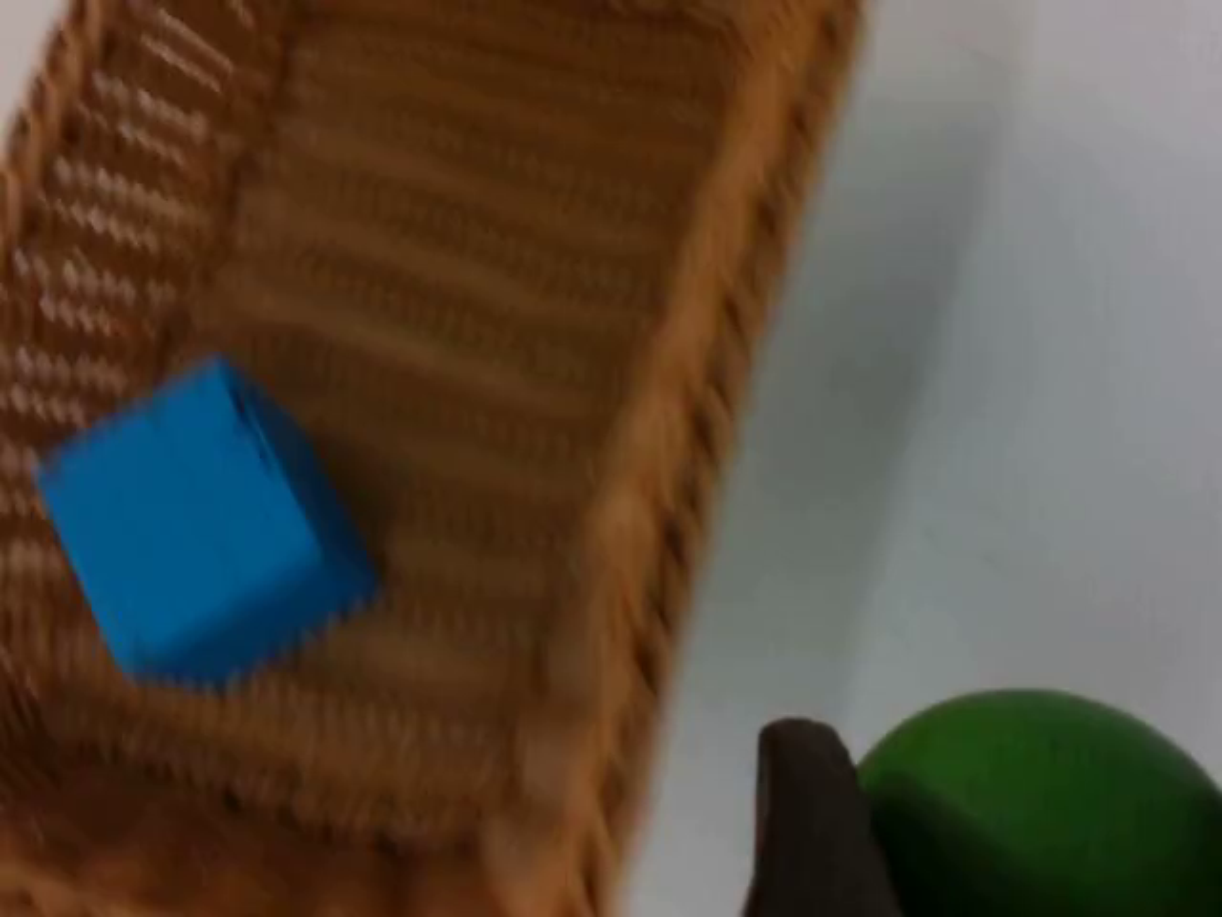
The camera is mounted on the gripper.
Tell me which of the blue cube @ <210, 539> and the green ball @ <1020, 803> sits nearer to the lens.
the green ball

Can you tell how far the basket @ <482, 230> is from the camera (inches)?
approx. 12.8 in

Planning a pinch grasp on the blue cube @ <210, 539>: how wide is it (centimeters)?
approx. 6.2 cm

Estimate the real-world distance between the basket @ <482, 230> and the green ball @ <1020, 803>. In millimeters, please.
approx. 254 mm

